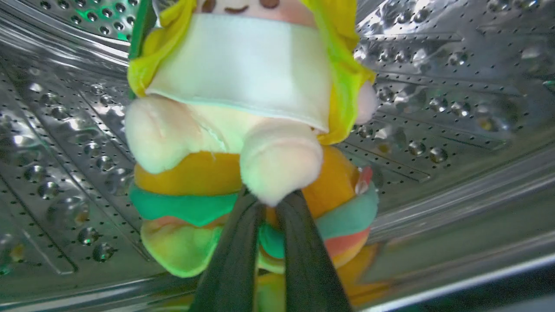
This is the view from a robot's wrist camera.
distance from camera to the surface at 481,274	66 mm
